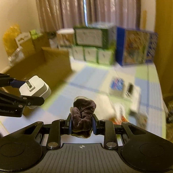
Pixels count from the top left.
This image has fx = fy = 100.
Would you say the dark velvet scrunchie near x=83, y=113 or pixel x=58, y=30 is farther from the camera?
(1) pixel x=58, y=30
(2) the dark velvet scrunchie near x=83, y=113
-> (1) pixel x=58, y=30
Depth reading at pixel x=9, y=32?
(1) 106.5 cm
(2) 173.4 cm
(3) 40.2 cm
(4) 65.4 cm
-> (1) 106.5 cm
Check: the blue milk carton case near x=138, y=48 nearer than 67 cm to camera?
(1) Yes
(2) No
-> (1) Yes
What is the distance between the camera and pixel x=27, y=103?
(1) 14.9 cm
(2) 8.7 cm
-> (1) 14.9 cm
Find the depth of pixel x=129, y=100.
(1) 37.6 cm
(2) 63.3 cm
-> (1) 37.6 cm
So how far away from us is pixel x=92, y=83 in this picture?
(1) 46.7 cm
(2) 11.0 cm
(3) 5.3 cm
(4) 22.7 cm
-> (1) 46.7 cm
